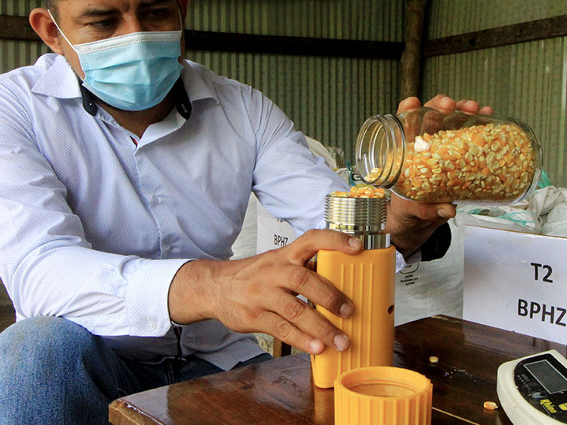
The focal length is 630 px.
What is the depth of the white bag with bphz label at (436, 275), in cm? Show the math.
Edges: (459, 217), (457, 318)
True span ≈ 31.0 cm
Apparent span = √((459 − 457)² + (318 − 217)²) = 101 px
Distance from the camera = focal length × true span / apparent span = 630 × 31.0 / 101 = 193.4 cm
